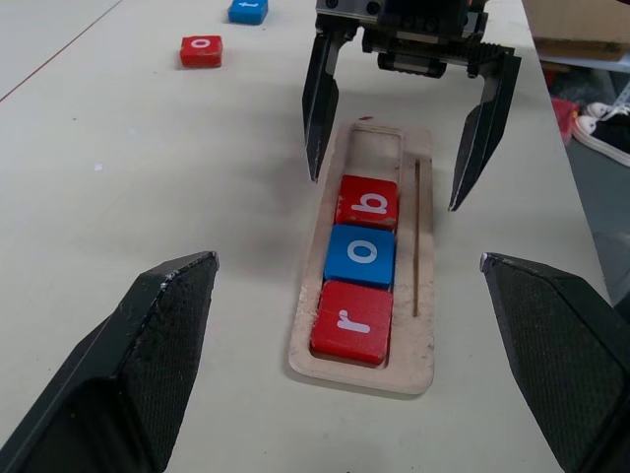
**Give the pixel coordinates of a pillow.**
Pillow not visible

